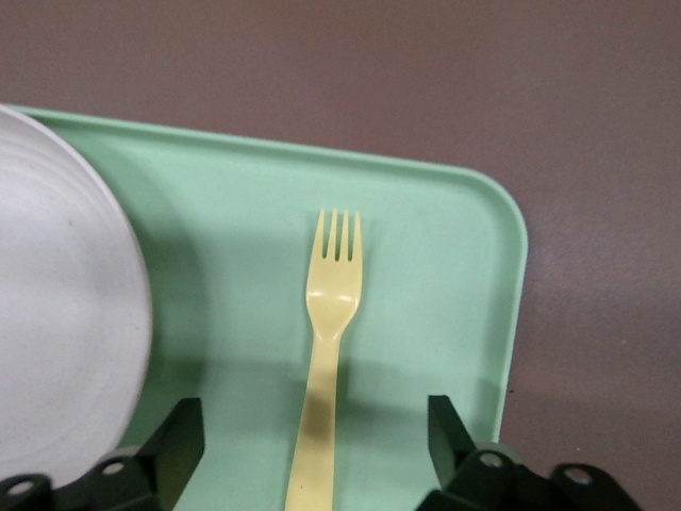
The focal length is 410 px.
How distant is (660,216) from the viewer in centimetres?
19.2

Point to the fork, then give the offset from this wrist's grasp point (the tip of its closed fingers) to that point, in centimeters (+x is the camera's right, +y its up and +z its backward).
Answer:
[328,351], offset (0.4, 1.7, -2.4)

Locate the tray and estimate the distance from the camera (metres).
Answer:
(447,277), 0.192 metres

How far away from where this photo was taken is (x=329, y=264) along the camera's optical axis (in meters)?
0.191

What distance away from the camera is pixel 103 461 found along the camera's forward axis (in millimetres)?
108

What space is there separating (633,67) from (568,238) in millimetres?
87

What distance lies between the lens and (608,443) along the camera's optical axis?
191 millimetres

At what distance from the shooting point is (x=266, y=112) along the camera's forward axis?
19.8 centimetres

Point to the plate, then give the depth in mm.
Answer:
[60,309], 188 mm

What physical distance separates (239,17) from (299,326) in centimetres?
15.2

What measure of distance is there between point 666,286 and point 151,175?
0.249m

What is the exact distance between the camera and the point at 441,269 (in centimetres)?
19.2

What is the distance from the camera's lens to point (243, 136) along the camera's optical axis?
0.198 metres

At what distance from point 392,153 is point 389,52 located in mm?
49

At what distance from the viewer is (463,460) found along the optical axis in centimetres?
11.3

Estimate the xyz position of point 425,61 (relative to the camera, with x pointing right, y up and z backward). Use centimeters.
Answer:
(3.9, 9.4, -19.6)

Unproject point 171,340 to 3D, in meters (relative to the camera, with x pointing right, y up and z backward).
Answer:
(-0.082, -0.040, -0.195)
